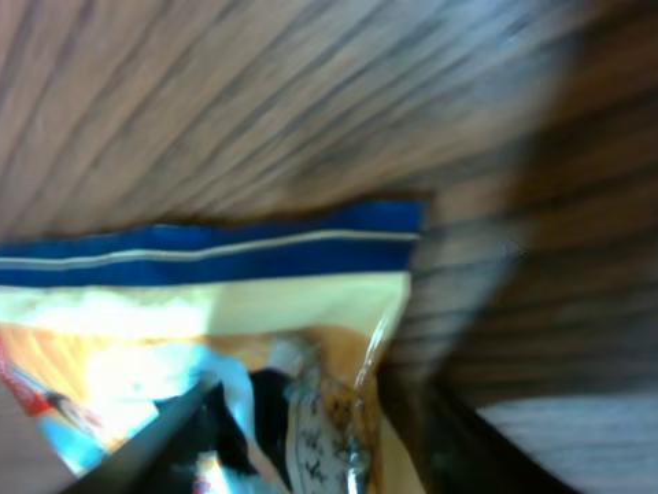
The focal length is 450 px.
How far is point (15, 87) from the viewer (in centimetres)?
9.8

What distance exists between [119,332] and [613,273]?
0.100 meters

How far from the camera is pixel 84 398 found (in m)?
0.121

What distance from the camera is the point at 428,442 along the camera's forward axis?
9.7 centimetres

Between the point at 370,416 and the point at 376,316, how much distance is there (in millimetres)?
22

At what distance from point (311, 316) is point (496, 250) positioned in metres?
0.034

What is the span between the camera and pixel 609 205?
62mm

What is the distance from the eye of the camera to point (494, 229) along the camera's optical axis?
71 mm

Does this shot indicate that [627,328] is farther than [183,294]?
No

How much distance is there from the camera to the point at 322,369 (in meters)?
0.084

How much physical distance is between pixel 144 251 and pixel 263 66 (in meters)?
0.052

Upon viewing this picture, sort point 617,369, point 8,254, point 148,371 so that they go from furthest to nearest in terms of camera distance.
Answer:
1. point 8,254
2. point 148,371
3. point 617,369

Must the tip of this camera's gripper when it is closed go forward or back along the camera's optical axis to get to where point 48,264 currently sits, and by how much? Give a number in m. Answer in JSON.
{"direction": "forward", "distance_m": 0.025}

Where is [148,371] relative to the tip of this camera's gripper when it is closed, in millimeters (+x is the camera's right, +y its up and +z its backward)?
(-40, 5, -8)

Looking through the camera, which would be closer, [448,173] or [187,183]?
[448,173]

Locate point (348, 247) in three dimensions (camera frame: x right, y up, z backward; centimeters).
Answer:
(0.3, 0.0, -7.7)

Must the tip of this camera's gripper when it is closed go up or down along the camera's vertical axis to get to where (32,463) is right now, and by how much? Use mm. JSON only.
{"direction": "down", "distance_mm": 110}

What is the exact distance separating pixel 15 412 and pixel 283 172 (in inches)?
10.02

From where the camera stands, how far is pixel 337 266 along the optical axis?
0.255ft

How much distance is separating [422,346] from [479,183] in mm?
38

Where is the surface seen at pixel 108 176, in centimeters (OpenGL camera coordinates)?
(-5.1, 1.6, -10.1)

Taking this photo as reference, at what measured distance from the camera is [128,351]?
105mm

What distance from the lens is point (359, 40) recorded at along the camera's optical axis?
0.208 ft

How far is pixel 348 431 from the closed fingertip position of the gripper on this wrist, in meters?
0.013

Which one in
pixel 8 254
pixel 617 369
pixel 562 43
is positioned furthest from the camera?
pixel 8 254

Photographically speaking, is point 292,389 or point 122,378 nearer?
point 292,389

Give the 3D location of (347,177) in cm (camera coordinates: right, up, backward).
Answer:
(0.3, 1.2, -7.6)
